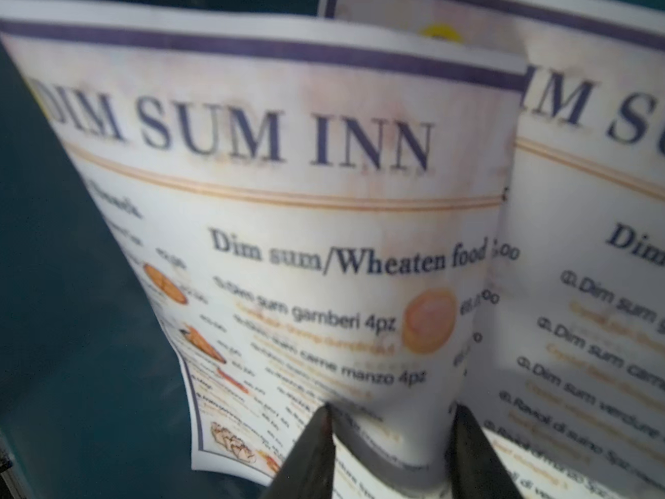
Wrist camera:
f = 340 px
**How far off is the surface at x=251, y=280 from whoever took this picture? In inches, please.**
It's 2.8 inches away.

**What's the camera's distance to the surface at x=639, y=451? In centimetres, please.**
Maybe 6.7 centimetres.

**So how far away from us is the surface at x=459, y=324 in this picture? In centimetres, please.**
Roughly 7.2 centimetres from the viewpoint.

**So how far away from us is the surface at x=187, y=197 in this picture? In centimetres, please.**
It's about 6.6 centimetres away.

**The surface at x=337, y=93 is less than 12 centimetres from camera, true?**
yes

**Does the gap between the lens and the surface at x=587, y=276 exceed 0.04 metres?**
yes

